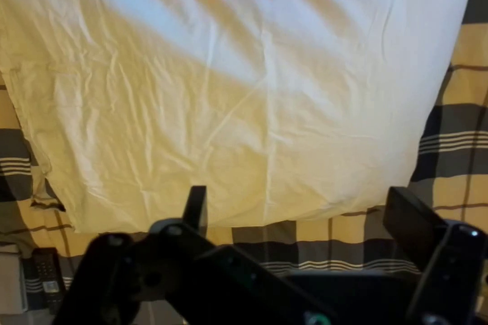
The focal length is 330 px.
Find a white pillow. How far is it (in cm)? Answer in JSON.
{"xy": [234, 113], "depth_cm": 40.0}
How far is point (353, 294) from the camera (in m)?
0.087
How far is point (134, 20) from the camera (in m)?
0.375
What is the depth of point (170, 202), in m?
0.461
